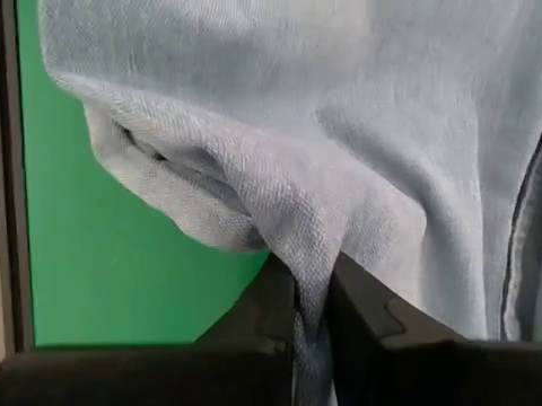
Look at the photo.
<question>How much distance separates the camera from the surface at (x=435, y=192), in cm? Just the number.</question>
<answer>15.5</answer>
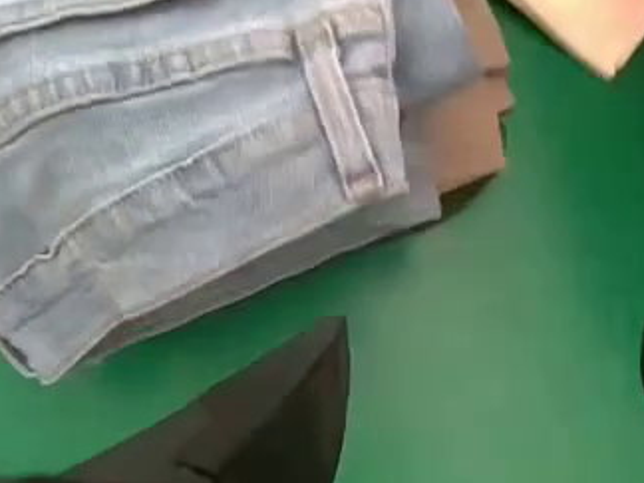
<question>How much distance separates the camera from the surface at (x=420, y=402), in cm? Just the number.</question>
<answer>33.0</answer>
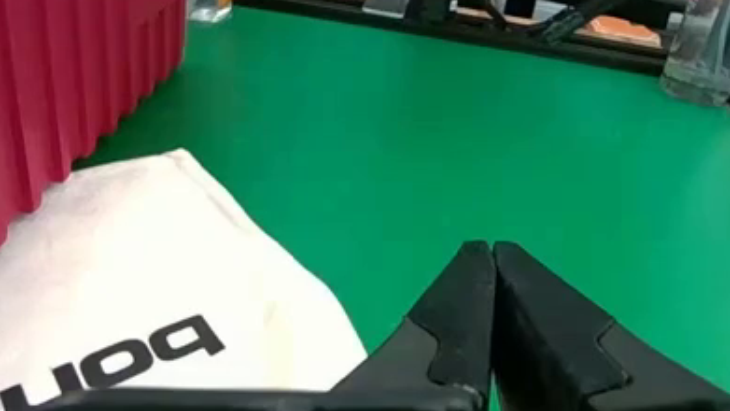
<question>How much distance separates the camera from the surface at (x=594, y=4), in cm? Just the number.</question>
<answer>72.2</answer>
